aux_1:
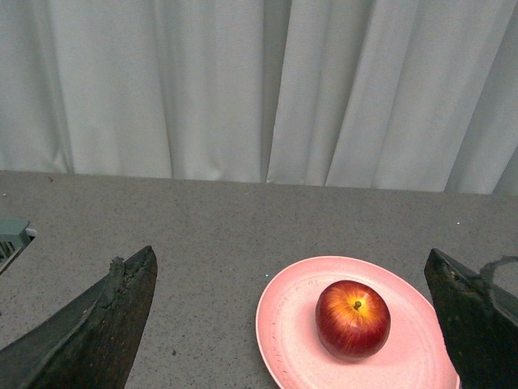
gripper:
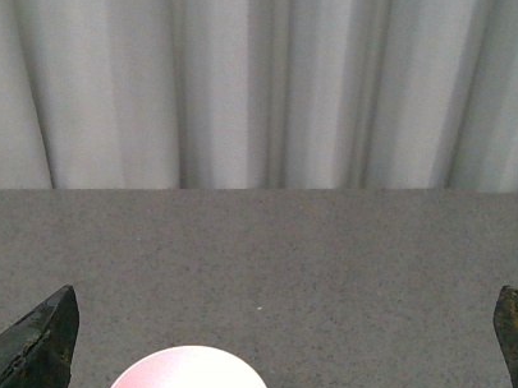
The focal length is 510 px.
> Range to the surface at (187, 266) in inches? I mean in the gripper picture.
21.8 inches.
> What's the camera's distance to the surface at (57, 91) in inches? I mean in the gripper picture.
23.9 inches.
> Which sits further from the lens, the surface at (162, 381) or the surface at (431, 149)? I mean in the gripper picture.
The surface at (431, 149).
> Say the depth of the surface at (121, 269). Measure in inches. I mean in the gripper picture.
21.6 inches.
